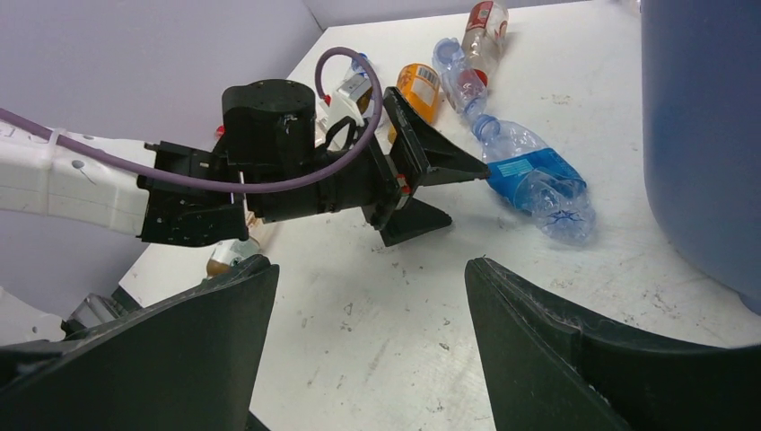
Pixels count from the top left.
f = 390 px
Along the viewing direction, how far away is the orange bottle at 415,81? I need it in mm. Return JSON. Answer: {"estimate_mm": 537}
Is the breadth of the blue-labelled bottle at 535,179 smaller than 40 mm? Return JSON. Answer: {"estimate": false}
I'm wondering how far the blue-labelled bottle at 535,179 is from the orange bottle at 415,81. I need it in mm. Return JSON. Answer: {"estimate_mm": 237}
